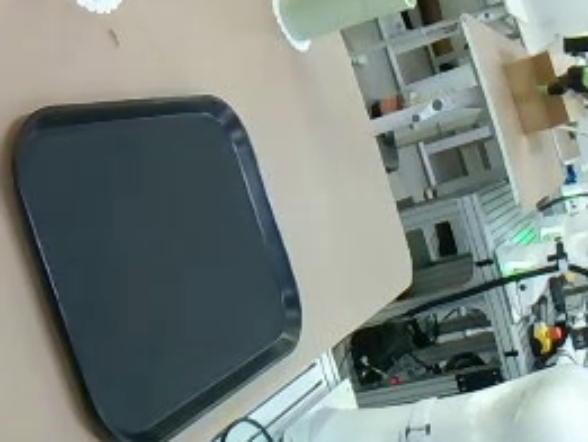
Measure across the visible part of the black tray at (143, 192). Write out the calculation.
Physical span: about 26.6 cm
Edge pixels: (112, 105), (211, 407)
Span in the image = sqrt((211 - 112)^2 + (407 - 105)^2) = 318 px
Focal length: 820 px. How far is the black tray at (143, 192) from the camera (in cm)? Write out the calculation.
Distance = focal length * physical span / span in the image = 820 * 26.6 / 318 = 68.6 cm
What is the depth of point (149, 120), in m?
0.693
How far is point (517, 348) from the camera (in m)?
2.432
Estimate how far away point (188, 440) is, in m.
0.660
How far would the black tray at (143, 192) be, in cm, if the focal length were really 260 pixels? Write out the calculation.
Distance = focal length * physical span / span in the image = 260 * 26.6 / 318 = 21.7 cm
